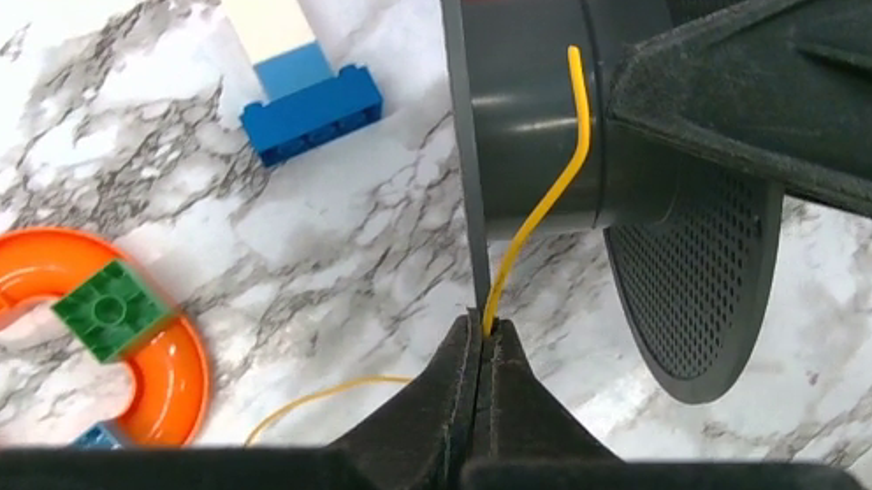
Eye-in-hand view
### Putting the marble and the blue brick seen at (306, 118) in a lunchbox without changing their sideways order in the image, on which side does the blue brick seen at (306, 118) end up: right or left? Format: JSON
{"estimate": "right"}

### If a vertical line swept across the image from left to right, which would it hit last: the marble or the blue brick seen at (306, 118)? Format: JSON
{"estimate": "the blue brick"}

